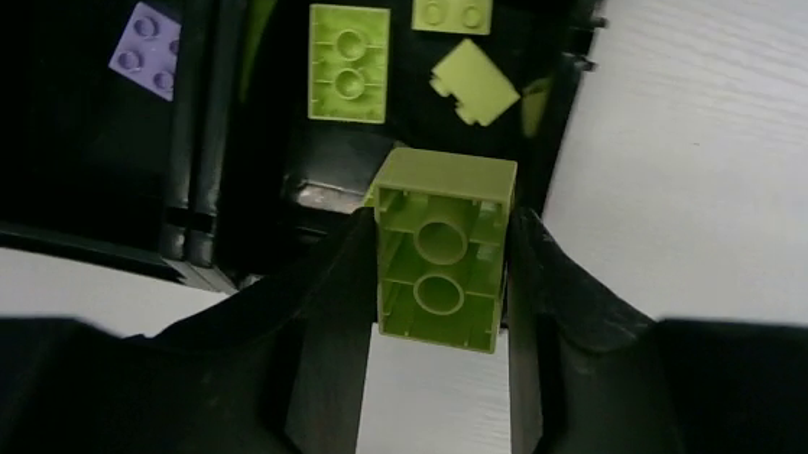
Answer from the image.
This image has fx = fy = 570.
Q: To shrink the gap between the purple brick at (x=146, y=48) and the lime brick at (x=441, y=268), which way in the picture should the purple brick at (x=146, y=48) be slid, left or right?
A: right
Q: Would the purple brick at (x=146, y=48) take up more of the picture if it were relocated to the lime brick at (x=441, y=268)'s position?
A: yes
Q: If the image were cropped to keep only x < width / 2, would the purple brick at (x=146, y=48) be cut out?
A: no
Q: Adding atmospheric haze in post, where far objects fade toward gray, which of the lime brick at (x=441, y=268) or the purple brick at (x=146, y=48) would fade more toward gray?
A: the purple brick
